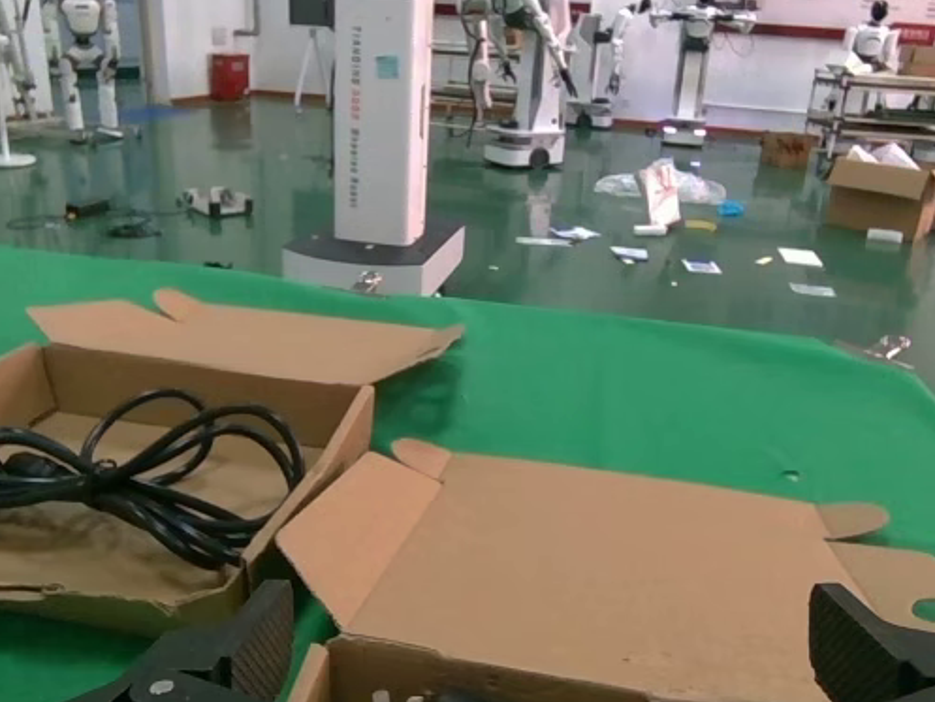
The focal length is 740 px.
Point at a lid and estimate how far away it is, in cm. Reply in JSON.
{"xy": [251, 341], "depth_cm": 64.1}
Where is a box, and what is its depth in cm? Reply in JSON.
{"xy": [63, 561], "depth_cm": 38.9}
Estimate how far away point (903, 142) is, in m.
5.660
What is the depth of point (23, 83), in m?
5.532
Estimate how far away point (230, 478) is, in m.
0.471
